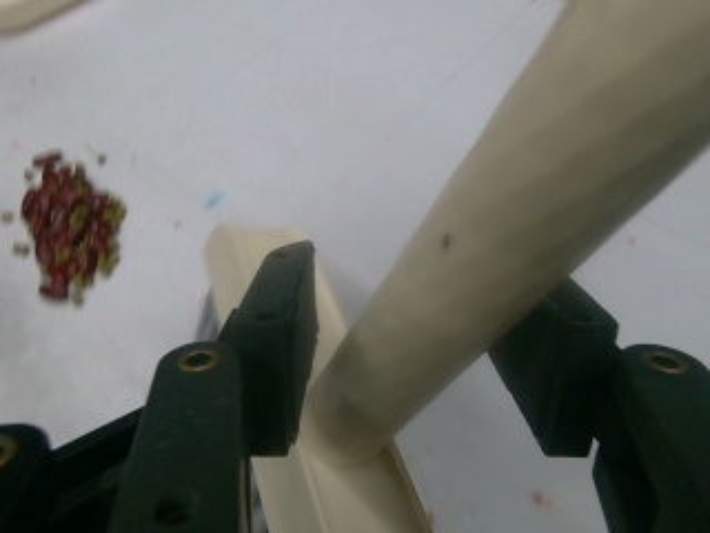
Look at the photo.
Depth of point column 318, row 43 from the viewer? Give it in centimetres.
32.5 centimetres.
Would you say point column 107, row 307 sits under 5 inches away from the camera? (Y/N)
N.
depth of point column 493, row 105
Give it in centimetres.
28.0 centimetres.
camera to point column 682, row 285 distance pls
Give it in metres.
0.210 metres.
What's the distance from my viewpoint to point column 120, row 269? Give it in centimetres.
23.5 centimetres.
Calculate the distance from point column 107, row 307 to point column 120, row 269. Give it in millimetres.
20 millimetres.
